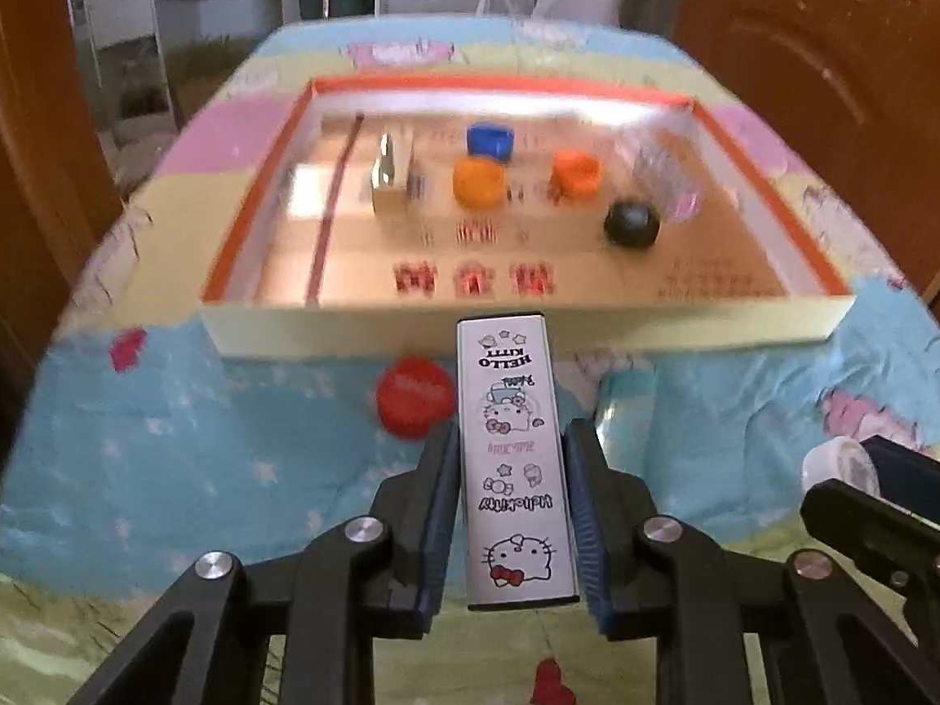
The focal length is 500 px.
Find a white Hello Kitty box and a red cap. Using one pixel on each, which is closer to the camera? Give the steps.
White Hello Kitty box: pixel (517, 520), depth ≈ 10.5 cm
Red cap: pixel (413, 395), depth ≈ 17.7 cm
Compare the depths: 10.5 < 17.7
Closer: white Hello Kitty box
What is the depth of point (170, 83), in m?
1.416
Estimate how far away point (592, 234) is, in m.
0.265
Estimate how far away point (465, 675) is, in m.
0.121
